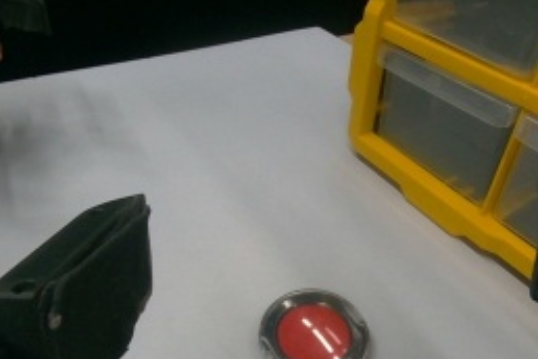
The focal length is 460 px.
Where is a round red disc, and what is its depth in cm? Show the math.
Location: (313, 326)
Edges: (278, 337), (351, 337)
Apparent size = 351 − 278 = 73 px
True size ≈ 4.0 cm
Distance = focal length × true size / apparent size = 460 × 4.0 / 73 = 25.2 cm
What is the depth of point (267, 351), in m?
0.246
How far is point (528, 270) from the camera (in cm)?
28.6
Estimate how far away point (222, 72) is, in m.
0.521
